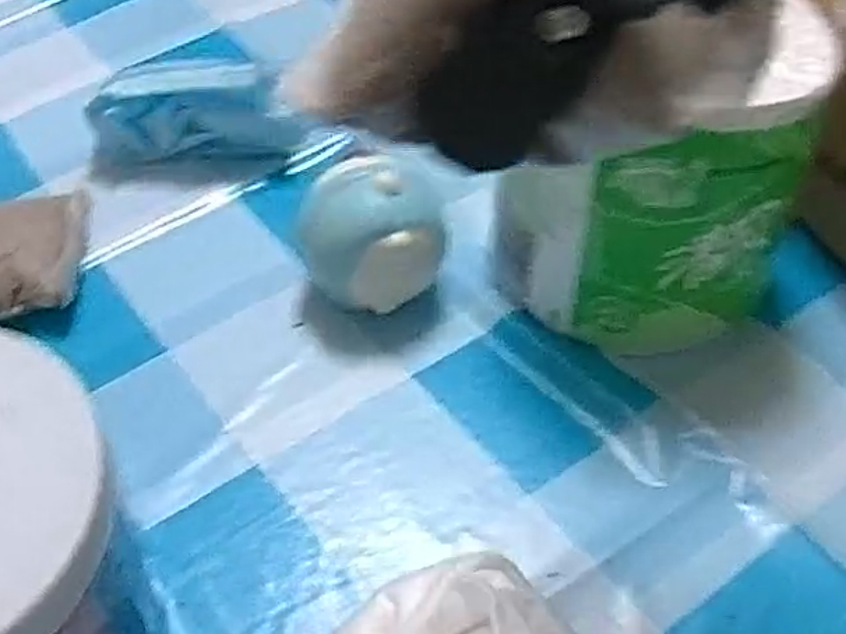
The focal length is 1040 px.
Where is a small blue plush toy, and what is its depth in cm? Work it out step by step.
Location: (374, 239)
Opposite edges: (298, 233), (446, 233)
Apparent size = 446 − 298 = 148 px
Real size ≈ 4.5 cm
Distance from the camera = focal length × real size ÷ apparent size = 1040 × 4.5 ÷ 148 = 31.6 cm
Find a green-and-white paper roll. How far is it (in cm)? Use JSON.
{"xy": [654, 218], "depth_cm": 27.7}
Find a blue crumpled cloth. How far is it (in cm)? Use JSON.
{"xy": [179, 120], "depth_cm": 36.3}
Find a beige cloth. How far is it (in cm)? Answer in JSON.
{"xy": [402, 23], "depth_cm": 14.6}
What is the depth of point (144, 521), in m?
0.284
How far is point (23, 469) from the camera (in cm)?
21.1
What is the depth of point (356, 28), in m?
0.149
